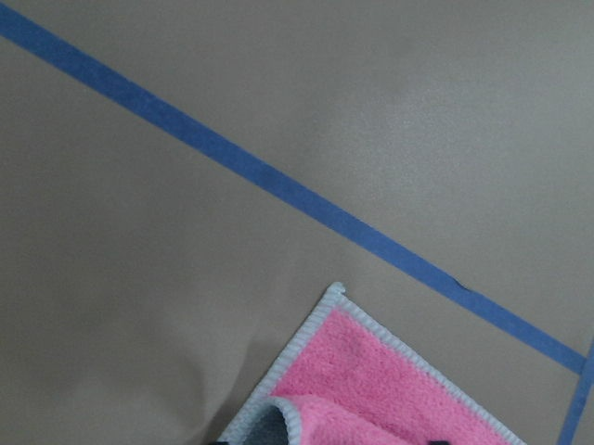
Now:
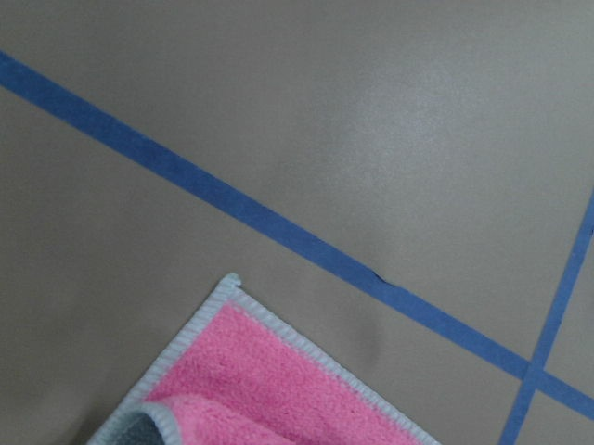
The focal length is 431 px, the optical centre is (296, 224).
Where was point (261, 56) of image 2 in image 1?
[356, 90]
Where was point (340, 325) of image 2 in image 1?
[427, 327]
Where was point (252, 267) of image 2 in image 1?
[354, 276]
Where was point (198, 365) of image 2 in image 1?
[312, 364]
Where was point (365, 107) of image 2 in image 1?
[442, 132]
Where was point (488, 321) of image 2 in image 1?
[550, 321]
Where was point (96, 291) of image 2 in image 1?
[227, 299]
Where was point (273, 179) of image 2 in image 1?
[368, 198]
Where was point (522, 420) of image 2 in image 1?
[582, 411]
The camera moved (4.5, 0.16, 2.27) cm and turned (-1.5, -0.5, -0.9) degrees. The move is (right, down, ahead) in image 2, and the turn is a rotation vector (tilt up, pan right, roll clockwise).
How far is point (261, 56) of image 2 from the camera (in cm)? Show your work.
In image 1: (356, 90)
Lens distortion: small
Corrected for the turn = (356, 90) rotated by (1.5, 0.5, 0.9) degrees = (363, 78)
Parallax in x = 363 − 261 = 102 px
Pixels from centre = 363 − 296 = 67 px
Depth = (focal length × move right − pixels from centre × move ahead) ÷ parallax = (431 × 4.5 − 67 × 2.27) ÷ 102 = (1939.5 − 152.09) ÷ 102 = 1787.41 ÷ 102 = 17.5 cm
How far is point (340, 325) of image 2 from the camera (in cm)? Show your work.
In image 1: (427, 327)
Lens distortion: small
Corrected for the turn = (427, 327) rotated by (1.5, 0.5, 0.9) degrees = (429, 317)
Parallax in x = 429 − 340 = 89 px
Pixels from centre = 429 − 296 = 133 px
Depth = (focal length × move right − pixels from centre × move ahead) ÷ parallax = (431 × 4.5 − 133 × 2.27) ÷ 89 = (1939.5 − 301.91) ÷ 89 = 1637.59 ÷ 89 = 18.4 cm
